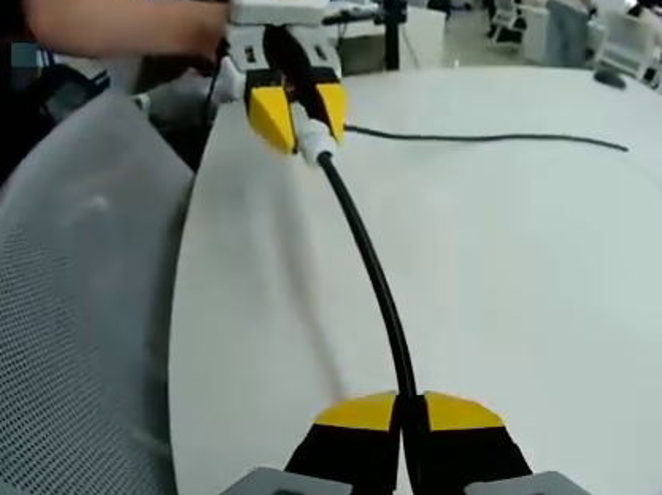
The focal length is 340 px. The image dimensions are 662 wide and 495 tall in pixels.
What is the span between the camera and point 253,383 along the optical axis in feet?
0.669

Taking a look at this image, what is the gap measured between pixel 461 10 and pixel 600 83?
17.189 ft

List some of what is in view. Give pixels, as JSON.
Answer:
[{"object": "grey mesh chair", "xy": [50, 311]}, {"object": "cable", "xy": [369, 264]}]

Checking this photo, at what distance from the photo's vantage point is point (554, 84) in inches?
21.56

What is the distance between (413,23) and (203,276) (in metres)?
2.016

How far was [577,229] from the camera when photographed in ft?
0.825

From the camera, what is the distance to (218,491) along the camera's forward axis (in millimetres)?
152

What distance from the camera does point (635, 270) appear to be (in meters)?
0.204

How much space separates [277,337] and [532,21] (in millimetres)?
4603

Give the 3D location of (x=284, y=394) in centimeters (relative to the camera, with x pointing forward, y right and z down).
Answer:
(19.6, -3.2, 9.1)

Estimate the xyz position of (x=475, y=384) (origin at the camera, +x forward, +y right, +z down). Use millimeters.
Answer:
(179, 84, 85)

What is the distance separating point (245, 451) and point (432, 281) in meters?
0.176

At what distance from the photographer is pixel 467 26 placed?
13.549 ft

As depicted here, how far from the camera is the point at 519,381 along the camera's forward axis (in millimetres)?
173

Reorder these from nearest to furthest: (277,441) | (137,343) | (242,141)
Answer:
1. (277,441)
2. (137,343)
3. (242,141)

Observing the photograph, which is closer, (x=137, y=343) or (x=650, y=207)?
(x=137, y=343)

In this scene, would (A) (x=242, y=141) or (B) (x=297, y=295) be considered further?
(A) (x=242, y=141)

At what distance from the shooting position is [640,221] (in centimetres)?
24.2
